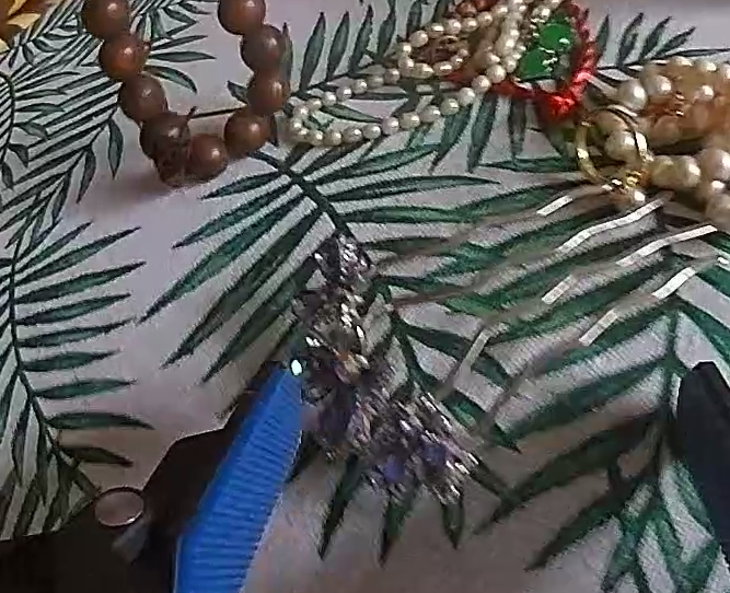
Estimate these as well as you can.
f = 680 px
Prompt: Report the depth value at the surface at (x=620, y=336). Report lengths in centimeters.
Response: 13.3 centimetres

Prompt: Next: the surface at (x=7, y=78) or the surface at (x=221, y=39), which is closer to the camera?
Response: The surface at (x=221, y=39)

Prompt: closest to cam between the surface at (x=627, y=384) and the surface at (x=415, y=239)?
Response: The surface at (x=627, y=384)

Prompt: If I'm looking through this camera, how far away is the surface at (x=501, y=205)? Report lengths in centimeters.
Response: 16.2 centimetres

